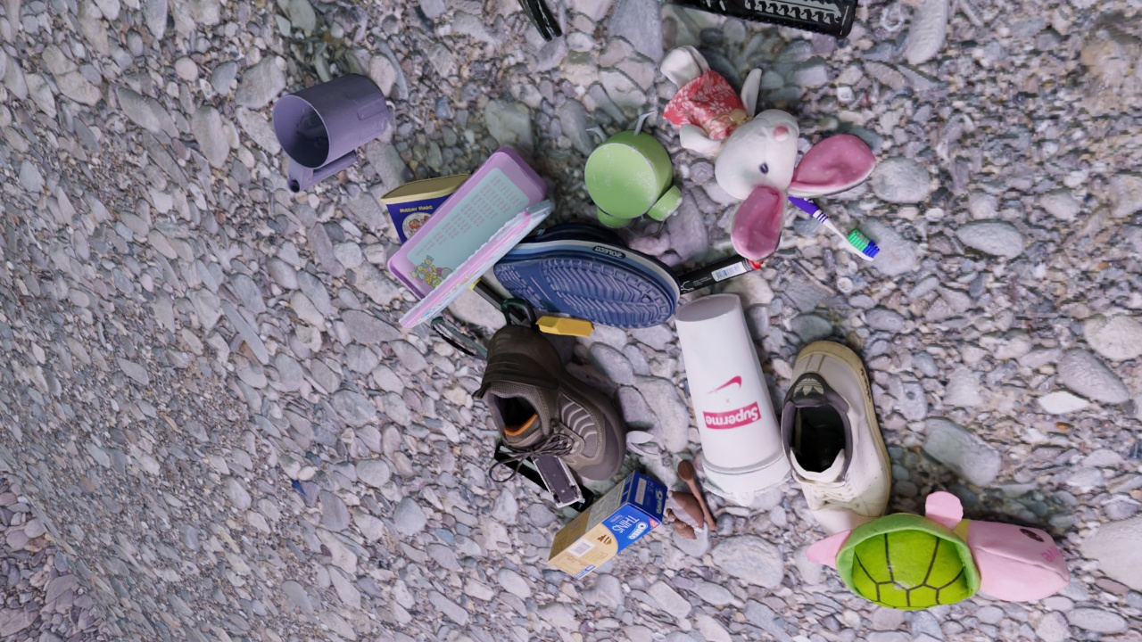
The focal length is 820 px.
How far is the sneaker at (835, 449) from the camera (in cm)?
82.6
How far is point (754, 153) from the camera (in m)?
0.667
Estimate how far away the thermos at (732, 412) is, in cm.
86.2
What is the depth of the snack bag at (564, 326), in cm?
92.5
